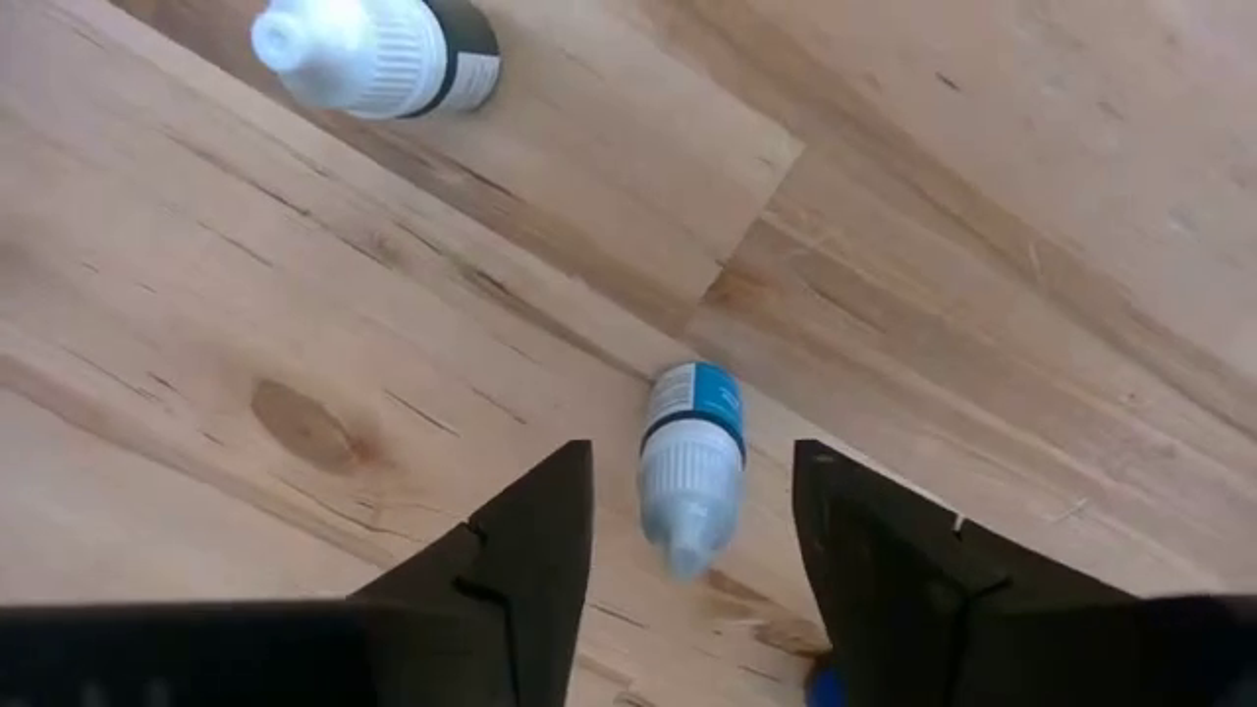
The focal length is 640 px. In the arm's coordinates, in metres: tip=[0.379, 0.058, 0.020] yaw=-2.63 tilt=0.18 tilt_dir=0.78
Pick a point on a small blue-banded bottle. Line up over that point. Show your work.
Small blue-banded bottle: pixel (688, 442)
Spot straight below the gripper: (700, 465)
Offset right in the picture ≈ -0.002 m
Offset up in the picture ≈ 0.007 m
Picture right, in the arm's axes = (cos(yaw), sin(yaw)) = (cos(-2.63), sin(-2.63)) = (-0.872, -0.490)
Picture up, in the arm's axes = (-sin(yaw), cos(yaw)) = (0.490, -0.872)
Move = offset right × picture right + offset up × picture up = -0.002 × (-0.872, -0.490) + 0.007 × (0.490, -0.872) = (0.005, -0.005) m
New position = tip + move = (0.379, 0.058) + (0.005, -0.005) = (0.384, 0.053) m
Length of the move = √(0.005² + (-0.005)²) = 0.007 m
Already lined up (within 0.02 m)? 0.007 < 0.02, so yes
